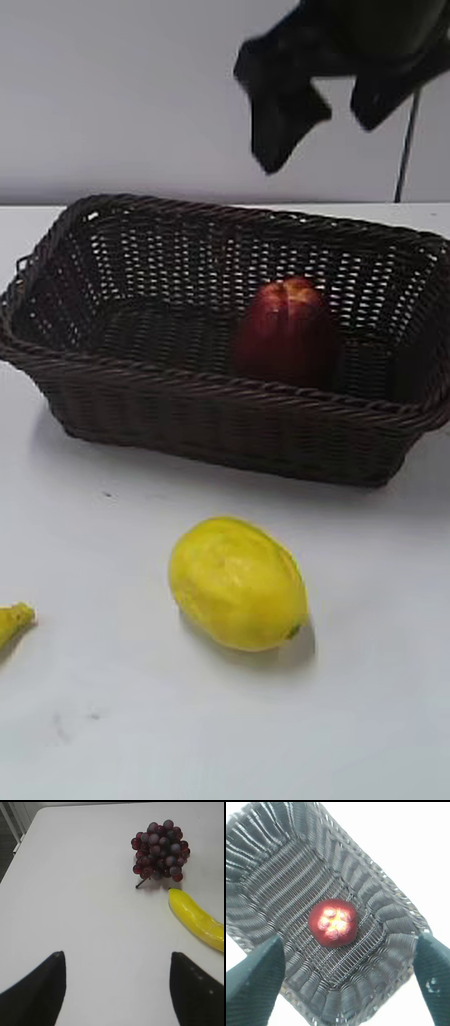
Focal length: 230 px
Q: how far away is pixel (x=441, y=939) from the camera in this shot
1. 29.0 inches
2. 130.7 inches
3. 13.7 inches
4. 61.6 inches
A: 3
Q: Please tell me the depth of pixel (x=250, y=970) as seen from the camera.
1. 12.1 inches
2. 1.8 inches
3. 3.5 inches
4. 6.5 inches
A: 3
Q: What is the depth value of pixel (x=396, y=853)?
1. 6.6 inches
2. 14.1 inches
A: 2
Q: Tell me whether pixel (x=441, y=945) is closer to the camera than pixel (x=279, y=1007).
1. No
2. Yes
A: 2
